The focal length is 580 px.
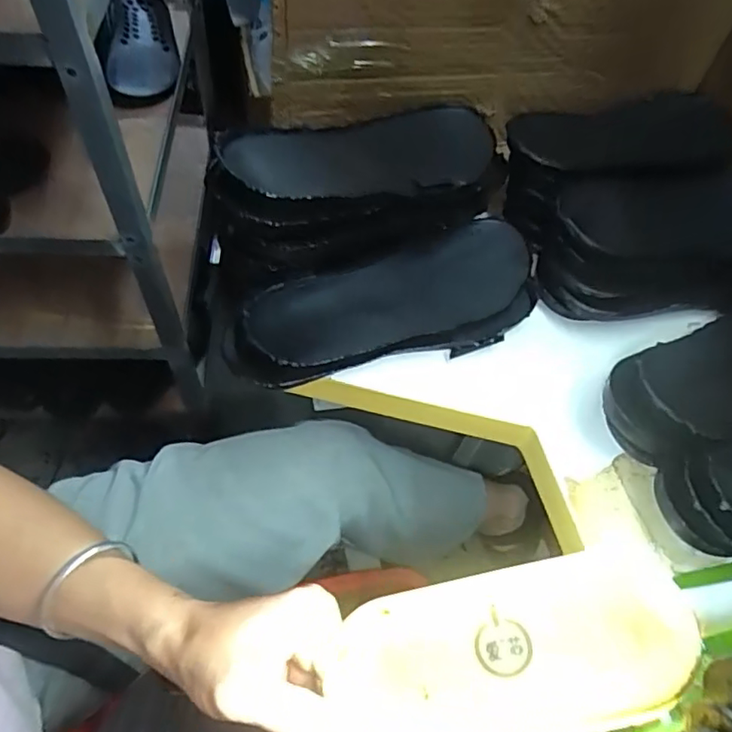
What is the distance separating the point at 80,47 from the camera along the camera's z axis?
492 mm

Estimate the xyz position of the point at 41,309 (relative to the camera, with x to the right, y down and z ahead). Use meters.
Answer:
(-0.496, -0.086, 0.881)

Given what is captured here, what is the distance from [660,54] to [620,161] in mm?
162

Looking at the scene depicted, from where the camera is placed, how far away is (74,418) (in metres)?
1.022

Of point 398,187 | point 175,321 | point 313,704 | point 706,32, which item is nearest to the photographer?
point 313,704

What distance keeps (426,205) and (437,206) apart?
0.53 inches

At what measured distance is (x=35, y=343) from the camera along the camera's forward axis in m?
0.892

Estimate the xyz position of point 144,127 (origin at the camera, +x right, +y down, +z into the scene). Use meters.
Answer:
(-0.312, -0.335, 0.811)

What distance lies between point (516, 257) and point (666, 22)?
0.299 metres

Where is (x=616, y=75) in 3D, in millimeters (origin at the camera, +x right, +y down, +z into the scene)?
(271, -314, 623)

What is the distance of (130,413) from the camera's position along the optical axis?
103.9 centimetres

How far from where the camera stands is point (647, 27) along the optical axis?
1.940 ft

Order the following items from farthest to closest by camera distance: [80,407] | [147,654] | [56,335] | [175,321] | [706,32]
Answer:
1. [80,407]
2. [56,335]
3. [175,321]
4. [706,32]
5. [147,654]

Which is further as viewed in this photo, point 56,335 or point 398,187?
point 56,335

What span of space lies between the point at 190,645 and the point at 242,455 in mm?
297

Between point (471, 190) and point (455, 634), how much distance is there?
459mm

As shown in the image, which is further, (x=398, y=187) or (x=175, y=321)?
(x=175, y=321)

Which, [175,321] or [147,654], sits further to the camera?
[175,321]

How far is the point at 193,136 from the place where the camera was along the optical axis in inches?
44.41

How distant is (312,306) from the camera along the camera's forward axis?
490 millimetres

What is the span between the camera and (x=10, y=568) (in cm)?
33.9

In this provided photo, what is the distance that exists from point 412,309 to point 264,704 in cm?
32.8

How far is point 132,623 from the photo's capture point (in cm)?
30.5
